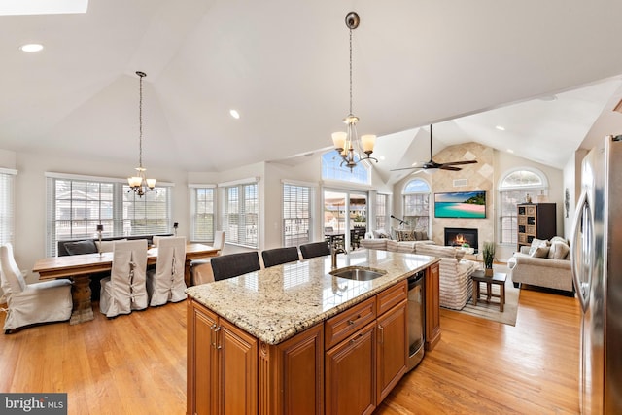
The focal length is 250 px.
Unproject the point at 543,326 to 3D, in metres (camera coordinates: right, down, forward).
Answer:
(2.98, 1.52, 3.25)

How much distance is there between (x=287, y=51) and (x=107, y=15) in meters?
1.75

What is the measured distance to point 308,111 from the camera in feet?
12.3

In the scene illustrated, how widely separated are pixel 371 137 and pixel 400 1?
3.75 ft

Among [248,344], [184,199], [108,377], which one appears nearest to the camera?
[248,344]

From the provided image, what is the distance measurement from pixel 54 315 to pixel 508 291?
23.2ft

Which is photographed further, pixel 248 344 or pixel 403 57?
pixel 403 57

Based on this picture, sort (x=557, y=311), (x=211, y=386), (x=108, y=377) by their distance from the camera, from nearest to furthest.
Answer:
(x=211, y=386) → (x=108, y=377) → (x=557, y=311)

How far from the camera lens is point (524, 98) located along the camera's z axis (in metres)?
2.55

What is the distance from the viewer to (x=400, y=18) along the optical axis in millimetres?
2299

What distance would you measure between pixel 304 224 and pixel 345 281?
4.45 m

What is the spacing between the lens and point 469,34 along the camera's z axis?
2.21 m

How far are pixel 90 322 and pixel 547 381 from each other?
517 cm

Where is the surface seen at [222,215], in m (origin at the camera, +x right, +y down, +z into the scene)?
(-2.34, 0.20, 6.68)

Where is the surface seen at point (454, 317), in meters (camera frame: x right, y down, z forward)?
(2.00, 1.53, 3.54)

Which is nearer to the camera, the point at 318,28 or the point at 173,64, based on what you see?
the point at 318,28

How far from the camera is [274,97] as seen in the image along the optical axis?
3703mm

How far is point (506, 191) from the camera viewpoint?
7516 millimetres

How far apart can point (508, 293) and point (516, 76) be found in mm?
3822

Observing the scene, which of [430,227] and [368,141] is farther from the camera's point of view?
[430,227]

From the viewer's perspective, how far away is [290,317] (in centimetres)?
128

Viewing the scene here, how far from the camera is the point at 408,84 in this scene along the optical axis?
282 cm

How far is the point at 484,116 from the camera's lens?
464 cm
